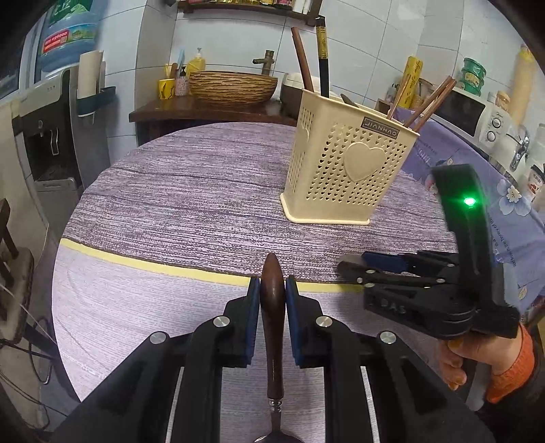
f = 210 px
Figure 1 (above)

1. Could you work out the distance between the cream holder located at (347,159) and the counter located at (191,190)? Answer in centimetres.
approx. 20.6 centimetres
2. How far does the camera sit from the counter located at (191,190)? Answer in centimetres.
approx. 27.3 centimetres
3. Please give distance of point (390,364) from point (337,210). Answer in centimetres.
approx. 23.1 centimetres
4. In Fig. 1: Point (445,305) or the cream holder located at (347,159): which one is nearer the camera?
point (445,305)
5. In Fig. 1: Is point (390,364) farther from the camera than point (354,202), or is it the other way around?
point (354,202)
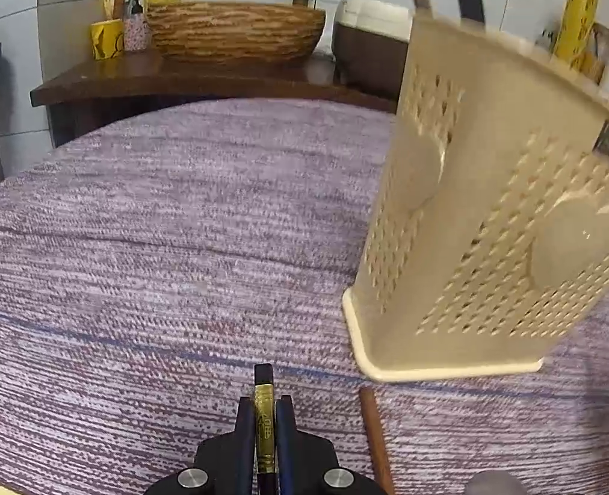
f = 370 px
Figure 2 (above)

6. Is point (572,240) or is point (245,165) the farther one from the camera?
point (245,165)
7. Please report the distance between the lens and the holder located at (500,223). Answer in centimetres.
approx. 11.2 centimetres
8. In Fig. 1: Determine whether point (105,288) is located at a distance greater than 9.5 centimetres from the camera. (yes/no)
yes
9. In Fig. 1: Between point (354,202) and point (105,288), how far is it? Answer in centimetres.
approx. 30.4 centimetres
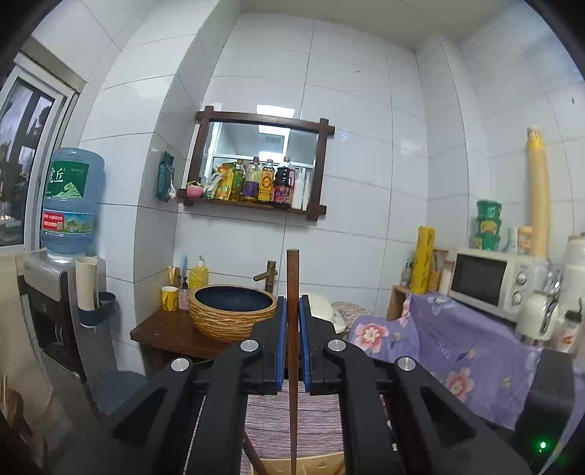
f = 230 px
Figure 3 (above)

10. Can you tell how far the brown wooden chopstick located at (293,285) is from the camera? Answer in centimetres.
approx. 11.3 centimetres
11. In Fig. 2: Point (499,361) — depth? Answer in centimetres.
approx. 18.2 centimetres
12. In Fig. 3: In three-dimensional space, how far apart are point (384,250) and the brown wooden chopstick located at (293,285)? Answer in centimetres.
approx. 125.7 centimetres
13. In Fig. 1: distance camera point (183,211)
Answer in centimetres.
approx. 24.1 centimetres
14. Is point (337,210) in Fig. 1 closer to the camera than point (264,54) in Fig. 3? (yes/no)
yes
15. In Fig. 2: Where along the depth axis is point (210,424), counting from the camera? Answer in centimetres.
approx. 13.8 centimetres
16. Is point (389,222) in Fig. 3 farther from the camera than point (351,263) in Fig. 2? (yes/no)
yes
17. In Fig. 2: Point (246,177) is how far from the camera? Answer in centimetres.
approx. 30.1 centimetres
